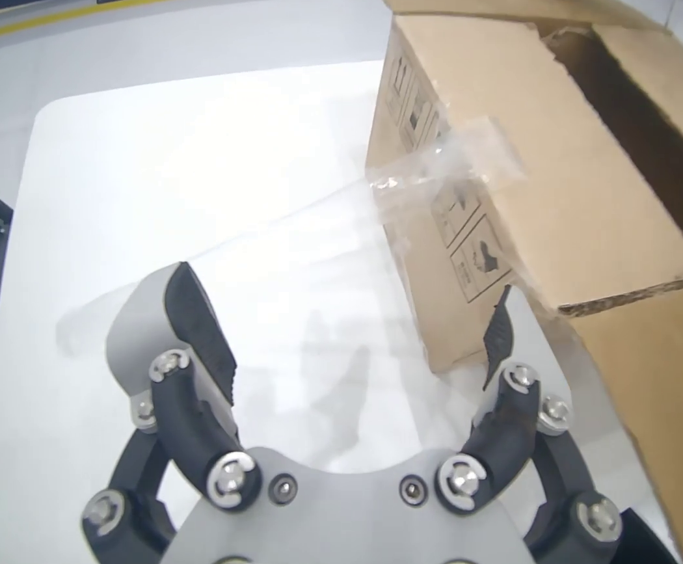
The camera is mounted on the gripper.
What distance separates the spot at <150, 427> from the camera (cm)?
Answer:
Looks like 7.5 cm.
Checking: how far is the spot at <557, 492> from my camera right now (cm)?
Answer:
7.5 cm or so.
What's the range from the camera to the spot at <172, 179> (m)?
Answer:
Close to 0.329 m.
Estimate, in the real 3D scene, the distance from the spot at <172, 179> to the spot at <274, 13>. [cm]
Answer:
Somewhere around 179.6 cm.
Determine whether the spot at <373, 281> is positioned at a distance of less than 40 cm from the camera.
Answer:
Yes.
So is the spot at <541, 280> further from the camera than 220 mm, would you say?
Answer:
No.
